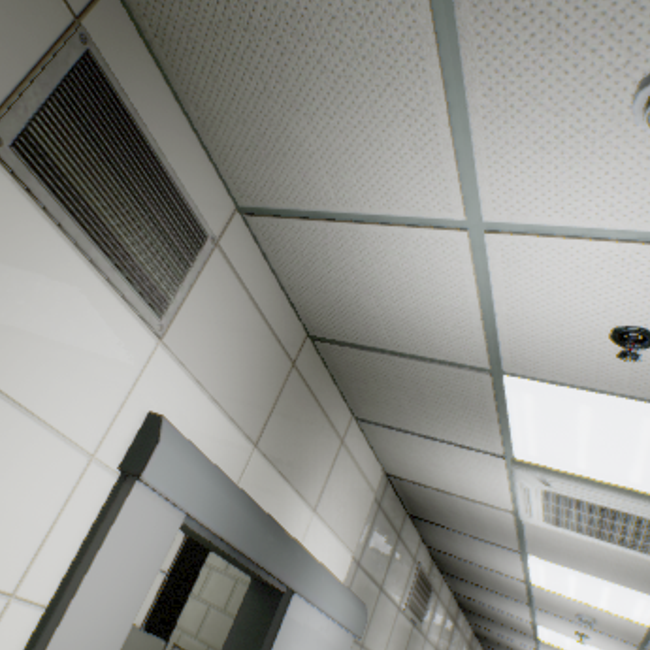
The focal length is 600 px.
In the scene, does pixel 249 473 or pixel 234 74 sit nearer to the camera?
pixel 234 74

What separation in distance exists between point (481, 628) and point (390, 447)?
6767mm

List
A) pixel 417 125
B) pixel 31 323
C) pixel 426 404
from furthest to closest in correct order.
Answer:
pixel 426 404 > pixel 417 125 > pixel 31 323

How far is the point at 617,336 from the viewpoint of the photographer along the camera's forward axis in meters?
2.37

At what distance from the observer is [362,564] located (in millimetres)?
4839

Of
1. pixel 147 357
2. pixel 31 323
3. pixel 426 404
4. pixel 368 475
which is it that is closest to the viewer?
pixel 31 323

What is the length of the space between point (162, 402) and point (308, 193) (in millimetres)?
996

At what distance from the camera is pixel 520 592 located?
21.3ft

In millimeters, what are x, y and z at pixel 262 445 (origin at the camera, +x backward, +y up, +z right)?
(-3117, -628, -339)

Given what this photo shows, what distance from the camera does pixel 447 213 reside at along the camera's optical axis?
7.01 ft

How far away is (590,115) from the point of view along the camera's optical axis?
1.65m

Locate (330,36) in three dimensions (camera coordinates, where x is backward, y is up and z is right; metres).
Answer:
(-1.70, 0.80, 0.01)

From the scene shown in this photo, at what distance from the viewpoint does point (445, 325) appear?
108 inches

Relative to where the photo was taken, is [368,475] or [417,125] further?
[368,475]

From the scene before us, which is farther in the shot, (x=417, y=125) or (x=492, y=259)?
(x=492, y=259)

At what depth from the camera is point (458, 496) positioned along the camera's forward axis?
4.69 metres

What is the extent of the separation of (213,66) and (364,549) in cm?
394

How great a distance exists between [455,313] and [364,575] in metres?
3.09

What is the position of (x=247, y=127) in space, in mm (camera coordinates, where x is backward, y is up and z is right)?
(-2114, 698, -283)

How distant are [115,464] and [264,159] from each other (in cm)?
126

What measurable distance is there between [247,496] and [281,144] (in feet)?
5.45

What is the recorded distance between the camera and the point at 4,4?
1.50m

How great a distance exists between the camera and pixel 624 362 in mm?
2501
